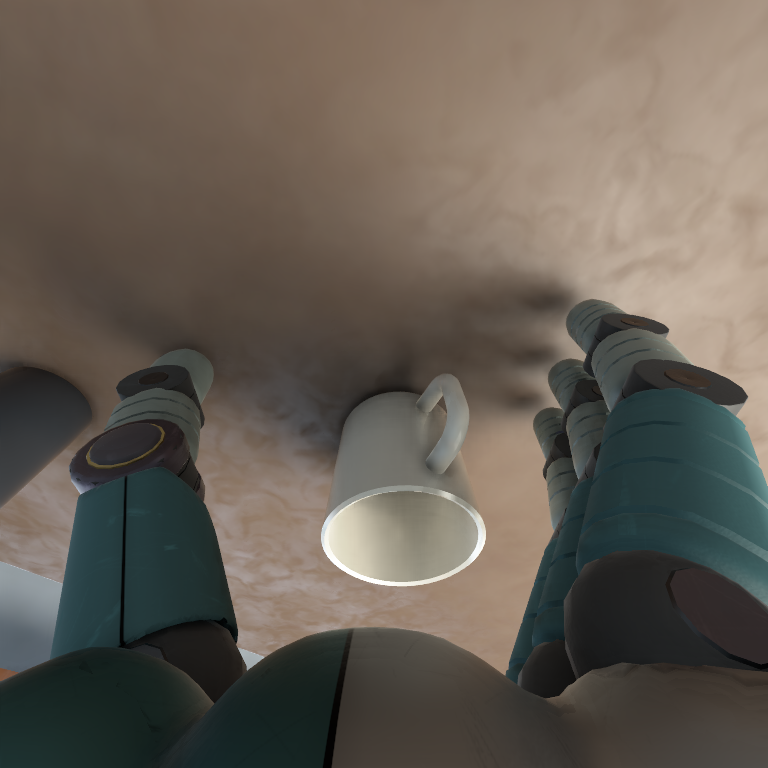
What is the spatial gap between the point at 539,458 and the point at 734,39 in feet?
0.812

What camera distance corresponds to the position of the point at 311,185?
169mm

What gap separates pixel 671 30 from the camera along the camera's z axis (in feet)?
0.458

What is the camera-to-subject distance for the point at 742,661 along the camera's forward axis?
0.040 meters

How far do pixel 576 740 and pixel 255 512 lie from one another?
31.5 cm

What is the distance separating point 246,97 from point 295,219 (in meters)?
0.053

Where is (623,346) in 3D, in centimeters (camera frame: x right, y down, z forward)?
(9.4, -1.5, 12.9)

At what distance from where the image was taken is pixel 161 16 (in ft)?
0.452

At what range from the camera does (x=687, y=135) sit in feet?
0.520

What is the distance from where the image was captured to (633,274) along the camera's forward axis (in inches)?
7.58

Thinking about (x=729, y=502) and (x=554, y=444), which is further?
(x=554, y=444)

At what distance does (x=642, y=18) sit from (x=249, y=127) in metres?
0.178

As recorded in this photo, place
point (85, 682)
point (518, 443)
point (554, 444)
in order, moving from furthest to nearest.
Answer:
point (518, 443) → point (554, 444) → point (85, 682)

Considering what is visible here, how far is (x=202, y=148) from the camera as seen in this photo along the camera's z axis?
161mm

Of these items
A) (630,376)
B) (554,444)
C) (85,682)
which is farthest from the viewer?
(554,444)

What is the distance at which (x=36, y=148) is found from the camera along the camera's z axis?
0.162 m

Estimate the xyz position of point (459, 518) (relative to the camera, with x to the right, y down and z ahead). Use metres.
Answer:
(0.048, 0.086, 0.209)

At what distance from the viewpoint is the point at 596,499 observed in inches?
2.88

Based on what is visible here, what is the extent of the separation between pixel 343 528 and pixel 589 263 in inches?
8.56

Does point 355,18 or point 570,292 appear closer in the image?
point 355,18

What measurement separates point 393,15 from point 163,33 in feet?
0.325

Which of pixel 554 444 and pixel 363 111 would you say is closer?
pixel 363 111

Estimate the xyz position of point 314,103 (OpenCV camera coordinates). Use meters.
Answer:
(-0.032, -0.131, 0.152)
